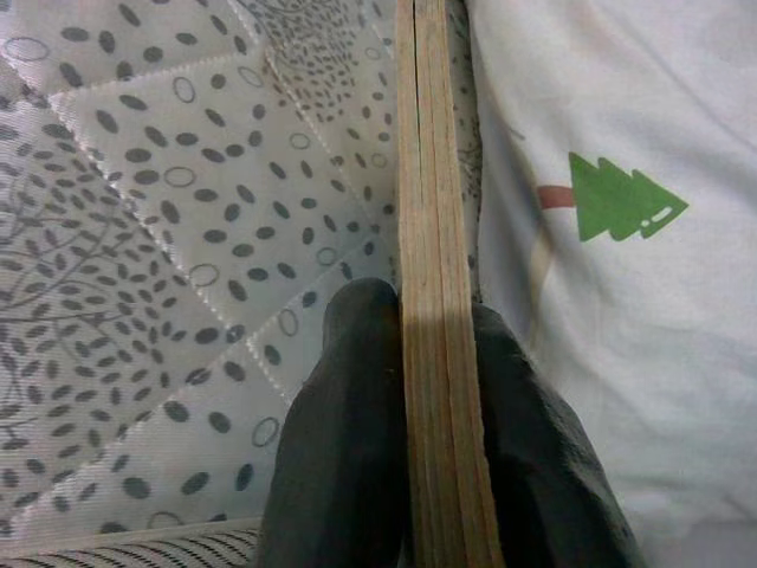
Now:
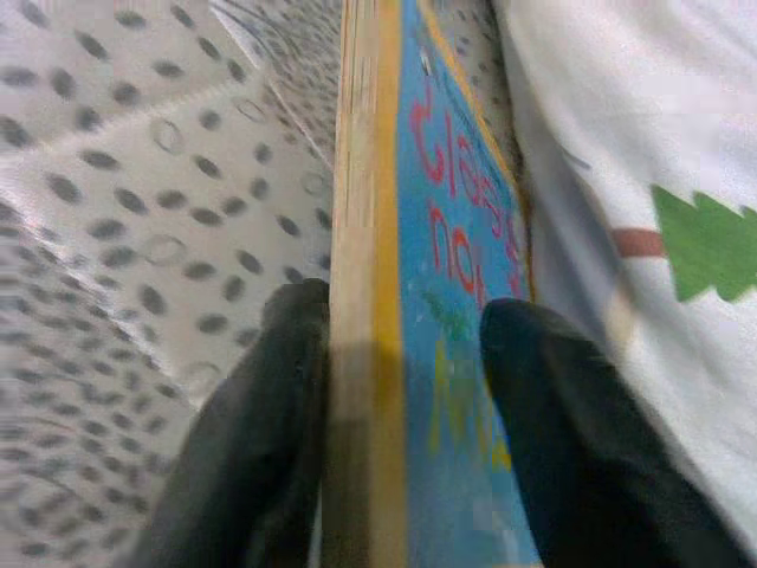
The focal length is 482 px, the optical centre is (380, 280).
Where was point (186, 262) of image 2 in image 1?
[196, 187]
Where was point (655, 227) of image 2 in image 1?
[569, 185]
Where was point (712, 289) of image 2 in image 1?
[607, 231]
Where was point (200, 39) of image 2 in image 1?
[212, 16]
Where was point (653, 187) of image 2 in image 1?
[570, 154]
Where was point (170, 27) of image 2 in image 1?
[188, 6]
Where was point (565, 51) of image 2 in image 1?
[515, 47]
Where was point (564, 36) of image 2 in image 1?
[514, 34]
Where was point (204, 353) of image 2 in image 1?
[208, 254]
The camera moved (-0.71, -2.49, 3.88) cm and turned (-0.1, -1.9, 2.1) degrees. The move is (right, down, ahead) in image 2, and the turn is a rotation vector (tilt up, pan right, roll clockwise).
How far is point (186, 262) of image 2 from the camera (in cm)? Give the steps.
Match in image 1: (196, 187)
Lens distortion: small
Corrected for the turn = (196, 187) rotated by (0.1, 1.9, -2.1) degrees = (211, 194)
Parallax in y = 194 - 262 = -68 px
Pixels from centre = 194 - 280 = -86 px
Depth = (focal length * move down - pixels from centre * move ahead) / parallax = (482 * (-2.49) - (-86) * 3.88) / (-68) = (-1200.18 - (-333.68)) / (-68) = -866.5 / (-68) = 12.7 cm
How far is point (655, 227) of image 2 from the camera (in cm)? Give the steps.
Match in image 1: (569, 185)
Lens distortion: small
Corrected for the turn = (569, 185) rotated by (0.1, 1.9, -2.1) degrees = (584, 176)
Parallax in x = 584 - 655 = -71 px
Pixels from centre = 584 - 380 = 204 px
Depth = (focal length * move right - pixels from centre * move ahead) / parallax = (482 * (-0.71) - 204 * 3.88) / (-71) = (-342.22 - 791.52) / (-71) = -1133.74 / (-71) = 16.0 cm
